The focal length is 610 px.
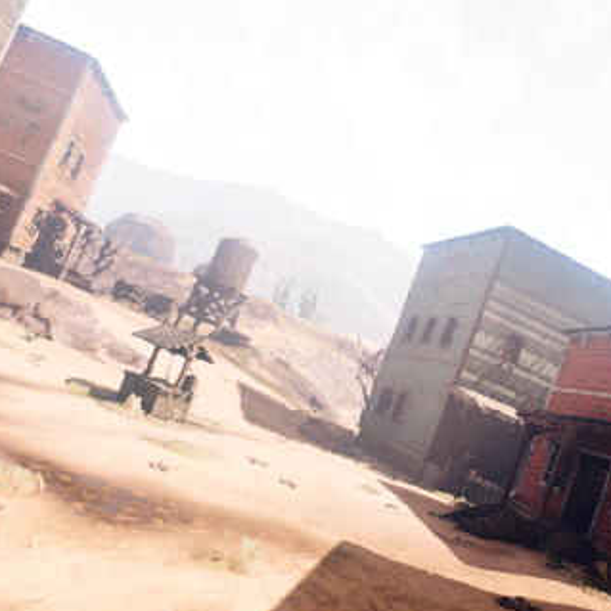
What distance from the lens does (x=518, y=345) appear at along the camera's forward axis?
989 inches

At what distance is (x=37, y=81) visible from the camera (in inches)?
1296

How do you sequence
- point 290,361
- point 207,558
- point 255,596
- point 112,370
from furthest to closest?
1. point 290,361
2. point 112,370
3. point 207,558
4. point 255,596

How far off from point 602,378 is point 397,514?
8.13m

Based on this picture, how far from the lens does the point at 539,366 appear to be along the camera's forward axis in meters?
25.2

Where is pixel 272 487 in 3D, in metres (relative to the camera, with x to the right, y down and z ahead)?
(-0.60, 3.72, 12.42)

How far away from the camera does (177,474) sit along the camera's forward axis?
10695mm

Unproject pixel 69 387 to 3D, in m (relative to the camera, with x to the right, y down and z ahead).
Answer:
(-5.84, 2.14, 16.25)

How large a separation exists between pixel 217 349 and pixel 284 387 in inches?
186

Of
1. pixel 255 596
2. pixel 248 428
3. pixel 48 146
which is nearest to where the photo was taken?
pixel 255 596

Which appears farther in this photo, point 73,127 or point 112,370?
point 73,127

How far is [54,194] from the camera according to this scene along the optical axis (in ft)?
115

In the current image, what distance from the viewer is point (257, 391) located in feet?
103

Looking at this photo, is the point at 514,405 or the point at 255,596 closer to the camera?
the point at 255,596

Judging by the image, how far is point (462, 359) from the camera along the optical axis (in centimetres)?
2425

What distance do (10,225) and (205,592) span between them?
3005 cm

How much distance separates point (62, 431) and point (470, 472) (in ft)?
57.0

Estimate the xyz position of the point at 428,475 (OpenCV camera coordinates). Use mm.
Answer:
(4857, 6699, 23194)

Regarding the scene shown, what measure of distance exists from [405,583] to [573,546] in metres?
8.51

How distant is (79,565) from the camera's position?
5.84 metres

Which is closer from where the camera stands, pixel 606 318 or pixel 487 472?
pixel 487 472

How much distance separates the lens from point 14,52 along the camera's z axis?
32935 mm

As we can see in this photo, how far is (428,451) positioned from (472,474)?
6.64 feet
